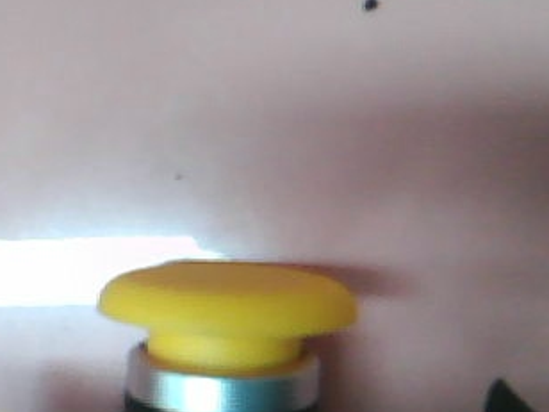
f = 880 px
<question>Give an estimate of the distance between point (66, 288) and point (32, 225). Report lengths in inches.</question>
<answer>0.5 inches</answer>
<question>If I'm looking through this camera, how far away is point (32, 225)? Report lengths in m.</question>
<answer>0.155 meters</answer>
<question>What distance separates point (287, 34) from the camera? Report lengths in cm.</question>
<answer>15.5 centimeters</answer>
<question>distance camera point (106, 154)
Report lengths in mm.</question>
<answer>155 millimeters</answer>
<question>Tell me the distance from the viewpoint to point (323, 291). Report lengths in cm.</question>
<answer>12.8 centimeters</answer>
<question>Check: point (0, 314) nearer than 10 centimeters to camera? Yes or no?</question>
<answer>no</answer>
